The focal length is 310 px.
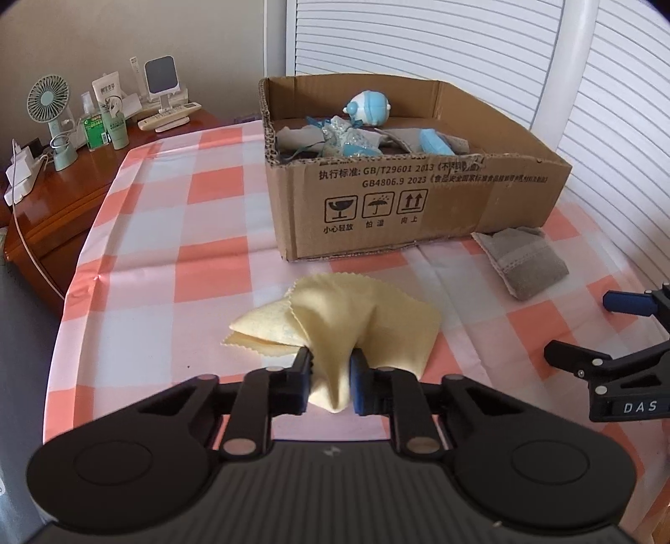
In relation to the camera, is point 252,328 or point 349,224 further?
point 349,224

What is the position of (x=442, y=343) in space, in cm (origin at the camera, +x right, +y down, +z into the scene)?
(6.6, 3.8, 17.4)

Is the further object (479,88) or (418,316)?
(479,88)

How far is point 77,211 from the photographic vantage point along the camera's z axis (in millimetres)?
352

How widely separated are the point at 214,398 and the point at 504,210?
23.5 centimetres

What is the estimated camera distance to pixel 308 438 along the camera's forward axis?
139 mm

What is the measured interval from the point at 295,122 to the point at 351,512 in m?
0.379

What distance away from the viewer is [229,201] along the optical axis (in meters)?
0.256

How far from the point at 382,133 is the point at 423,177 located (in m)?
0.142

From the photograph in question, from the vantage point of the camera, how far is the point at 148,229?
22.7 centimetres

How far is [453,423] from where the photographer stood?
0.071m

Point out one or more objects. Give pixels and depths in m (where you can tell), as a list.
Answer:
- yellow cloth (376, 331): 0.147 m
- wooden side cabinet (54, 201)
- box (418, 201): 0.191 m

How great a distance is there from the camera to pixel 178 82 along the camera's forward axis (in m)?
0.471

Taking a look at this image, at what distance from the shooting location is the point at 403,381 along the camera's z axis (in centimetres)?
8.7

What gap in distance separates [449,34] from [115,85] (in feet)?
1.967

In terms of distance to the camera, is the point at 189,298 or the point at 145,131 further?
the point at 145,131

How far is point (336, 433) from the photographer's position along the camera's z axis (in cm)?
14.1

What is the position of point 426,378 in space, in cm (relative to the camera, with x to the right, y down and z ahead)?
(4.9, 5.1, 15.0)
